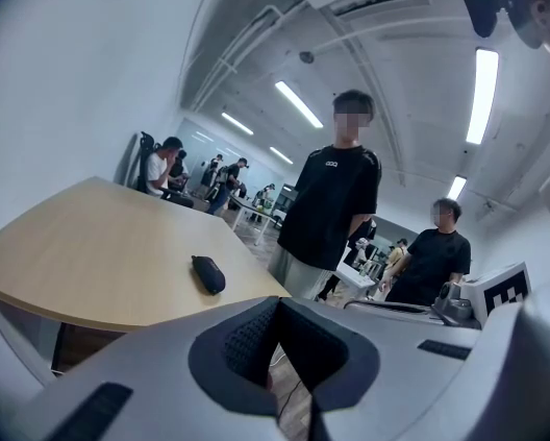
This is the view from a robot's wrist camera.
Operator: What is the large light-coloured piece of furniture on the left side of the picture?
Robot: It is a table with a pale wood-look top.
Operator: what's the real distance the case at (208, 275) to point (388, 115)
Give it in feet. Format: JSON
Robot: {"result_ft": 11.0}
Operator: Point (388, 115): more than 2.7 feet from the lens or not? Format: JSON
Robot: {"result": true}
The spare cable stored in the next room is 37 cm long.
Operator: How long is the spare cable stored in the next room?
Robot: The spare cable is 37 cm long.
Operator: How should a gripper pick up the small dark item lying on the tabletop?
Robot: Grip it gently across its narrow sides.
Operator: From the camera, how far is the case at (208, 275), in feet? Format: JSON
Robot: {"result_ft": 1.5}
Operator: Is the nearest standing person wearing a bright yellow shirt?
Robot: No, it's black.
